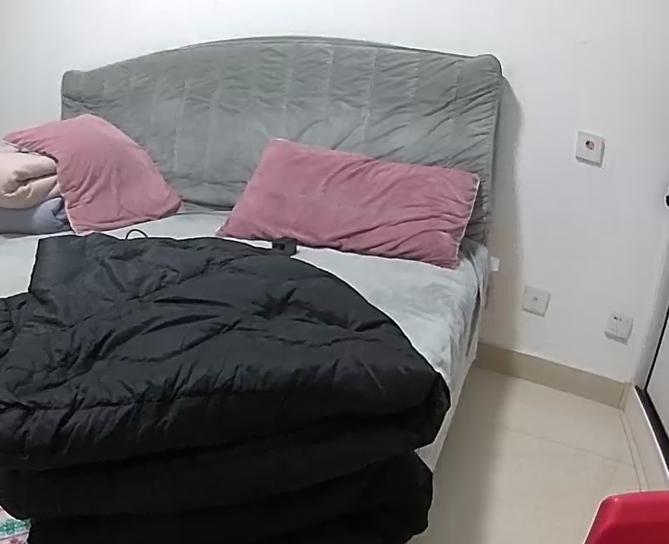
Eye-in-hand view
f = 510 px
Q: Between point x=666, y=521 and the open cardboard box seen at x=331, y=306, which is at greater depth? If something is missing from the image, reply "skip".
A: skip
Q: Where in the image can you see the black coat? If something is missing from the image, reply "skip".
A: x=204, y=402
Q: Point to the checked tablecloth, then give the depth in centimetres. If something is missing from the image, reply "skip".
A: skip
